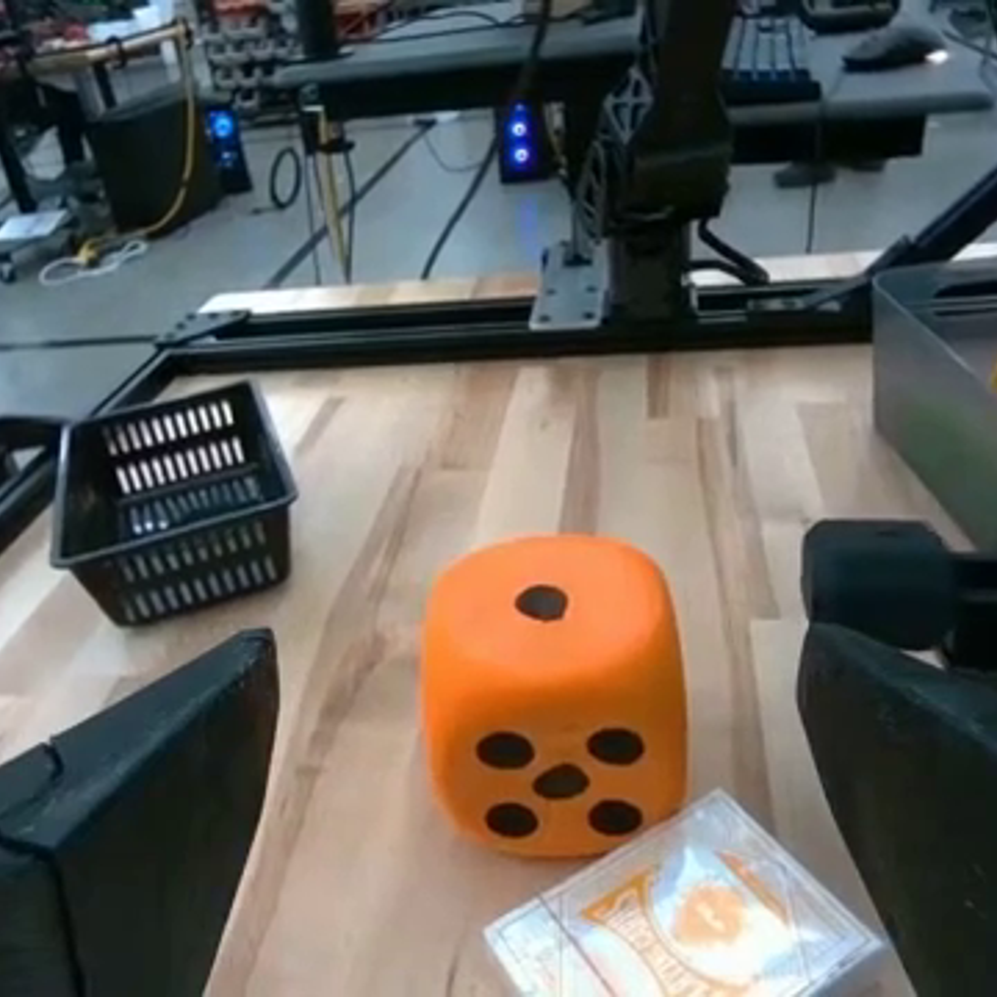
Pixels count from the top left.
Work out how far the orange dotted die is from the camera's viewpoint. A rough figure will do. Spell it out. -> Twenty-six centimetres.
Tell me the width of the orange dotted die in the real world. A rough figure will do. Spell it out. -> Eight centimetres.
